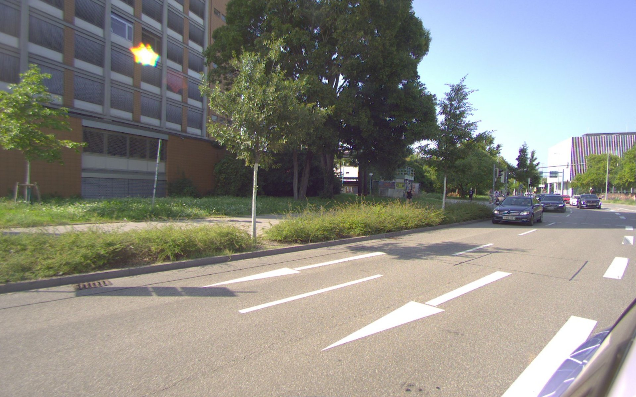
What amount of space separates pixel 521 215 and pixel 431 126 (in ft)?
20.0

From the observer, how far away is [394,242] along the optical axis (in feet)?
32.6

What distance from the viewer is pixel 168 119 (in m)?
39.8

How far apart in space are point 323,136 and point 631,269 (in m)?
14.2

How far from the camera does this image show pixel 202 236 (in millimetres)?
7387

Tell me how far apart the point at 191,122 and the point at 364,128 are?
31036mm

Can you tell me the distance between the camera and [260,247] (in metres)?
8.24

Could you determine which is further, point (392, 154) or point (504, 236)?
point (392, 154)

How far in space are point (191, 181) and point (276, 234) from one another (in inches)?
730

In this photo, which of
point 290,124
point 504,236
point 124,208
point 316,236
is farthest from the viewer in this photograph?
point 124,208

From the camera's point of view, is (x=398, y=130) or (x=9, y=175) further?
(x=398, y=130)

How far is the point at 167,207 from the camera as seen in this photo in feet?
44.4

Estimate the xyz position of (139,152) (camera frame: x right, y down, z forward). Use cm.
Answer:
(-1183, -275, 2231)

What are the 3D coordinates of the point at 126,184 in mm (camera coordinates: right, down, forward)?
(-12288, -674, 21569)

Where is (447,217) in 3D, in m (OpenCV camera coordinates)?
(6.13, 1.03, 15.05)

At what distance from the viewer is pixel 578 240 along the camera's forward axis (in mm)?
10631

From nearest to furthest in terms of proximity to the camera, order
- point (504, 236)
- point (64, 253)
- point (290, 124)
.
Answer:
point (64, 253) → point (290, 124) → point (504, 236)

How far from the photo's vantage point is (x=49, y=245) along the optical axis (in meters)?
6.14

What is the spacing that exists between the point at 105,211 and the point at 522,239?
14.5m

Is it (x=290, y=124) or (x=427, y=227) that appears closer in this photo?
(x=290, y=124)

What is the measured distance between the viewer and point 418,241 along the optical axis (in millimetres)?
10233

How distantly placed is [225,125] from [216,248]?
124 inches

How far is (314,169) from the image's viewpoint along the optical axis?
31.8 metres
